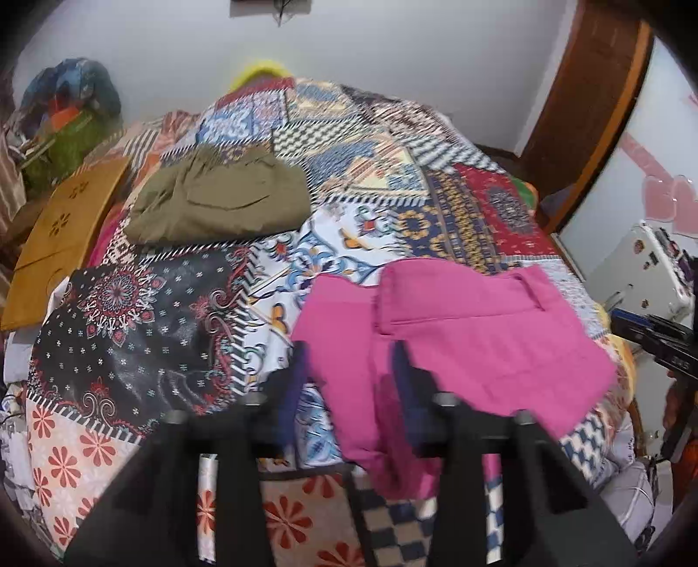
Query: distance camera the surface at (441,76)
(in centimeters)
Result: 130.7 centimetres
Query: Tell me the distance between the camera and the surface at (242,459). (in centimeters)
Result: 5.3 centimetres
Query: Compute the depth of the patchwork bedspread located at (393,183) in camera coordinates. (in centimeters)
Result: 34.8 centimetres
